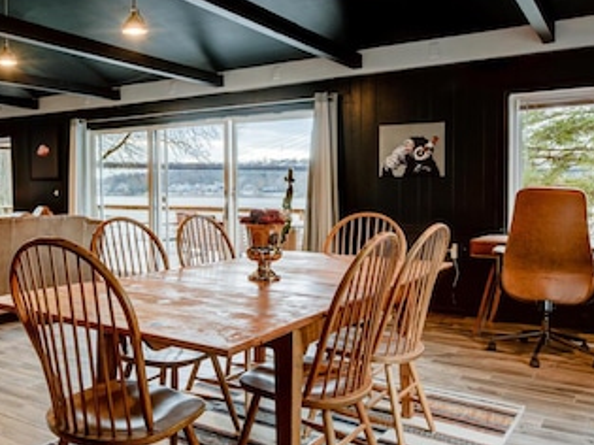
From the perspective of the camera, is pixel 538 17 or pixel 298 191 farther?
pixel 298 191

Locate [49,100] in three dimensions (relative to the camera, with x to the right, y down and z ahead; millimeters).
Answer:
(-3820, -1876, 7930)

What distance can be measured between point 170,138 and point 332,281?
16.2 ft

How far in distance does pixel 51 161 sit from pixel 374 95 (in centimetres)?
507

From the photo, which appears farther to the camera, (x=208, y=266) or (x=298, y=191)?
(x=298, y=191)

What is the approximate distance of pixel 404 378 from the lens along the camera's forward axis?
288 centimetres

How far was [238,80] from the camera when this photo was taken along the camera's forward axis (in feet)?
20.7

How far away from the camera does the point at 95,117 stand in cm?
750

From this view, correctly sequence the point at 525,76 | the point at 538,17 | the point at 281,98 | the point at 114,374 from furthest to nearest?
the point at 281,98 → the point at 525,76 → the point at 538,17 → the point at 114,374

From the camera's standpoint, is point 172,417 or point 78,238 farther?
point 78,238

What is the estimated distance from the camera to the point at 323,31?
5.16 meters

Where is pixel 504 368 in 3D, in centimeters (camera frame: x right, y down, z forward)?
(132, 95, 381)

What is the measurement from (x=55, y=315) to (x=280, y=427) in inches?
32.9

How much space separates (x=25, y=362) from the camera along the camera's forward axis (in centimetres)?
356

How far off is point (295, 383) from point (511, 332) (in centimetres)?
338

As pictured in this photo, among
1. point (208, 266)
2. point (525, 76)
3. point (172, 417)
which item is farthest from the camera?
point (525, 76)

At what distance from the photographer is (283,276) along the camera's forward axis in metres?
2.76

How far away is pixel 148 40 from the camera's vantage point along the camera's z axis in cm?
573

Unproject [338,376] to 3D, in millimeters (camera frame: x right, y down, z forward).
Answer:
(135, 547, 2014)

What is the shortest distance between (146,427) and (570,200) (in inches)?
128

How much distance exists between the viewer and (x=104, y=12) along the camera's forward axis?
5221mm

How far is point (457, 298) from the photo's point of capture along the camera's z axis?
529 cm

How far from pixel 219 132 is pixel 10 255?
294 centimetres
